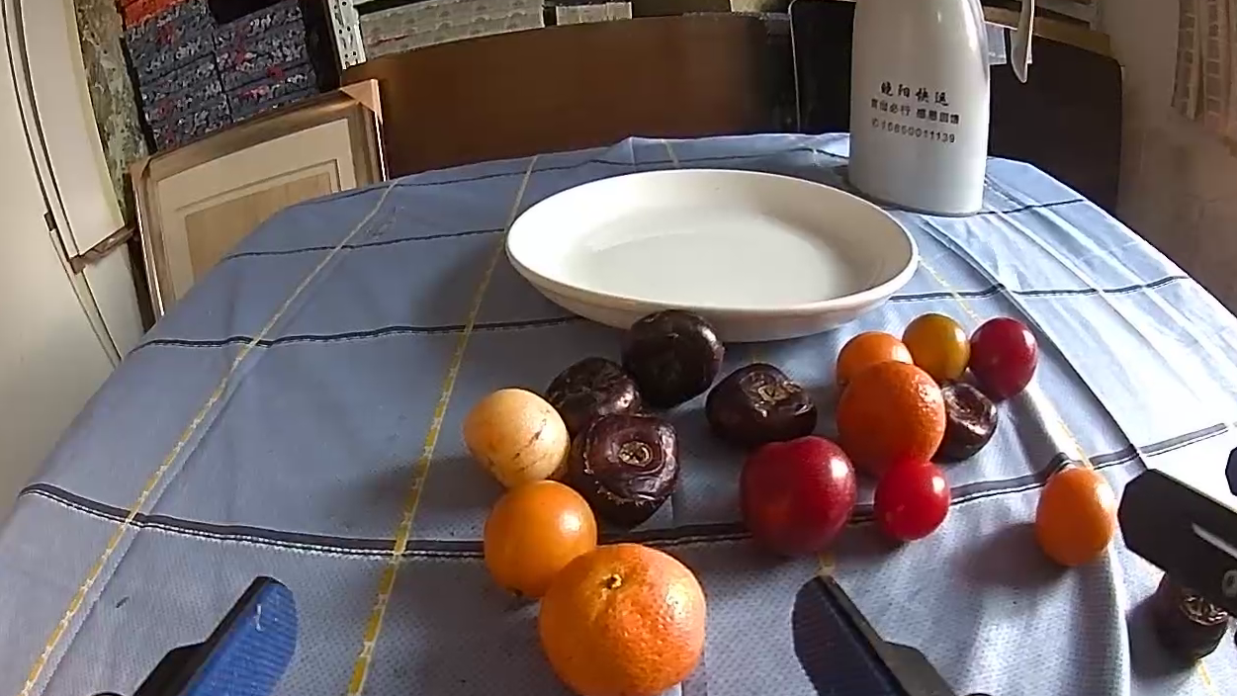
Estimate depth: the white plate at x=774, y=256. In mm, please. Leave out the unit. 375
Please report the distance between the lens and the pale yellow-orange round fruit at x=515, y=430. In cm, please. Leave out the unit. 22.1
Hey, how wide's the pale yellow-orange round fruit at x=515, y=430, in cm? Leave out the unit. 4.0
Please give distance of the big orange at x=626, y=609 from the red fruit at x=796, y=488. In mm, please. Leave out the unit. 73
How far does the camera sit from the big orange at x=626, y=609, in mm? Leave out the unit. 149
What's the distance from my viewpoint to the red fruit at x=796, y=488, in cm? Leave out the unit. 18.2
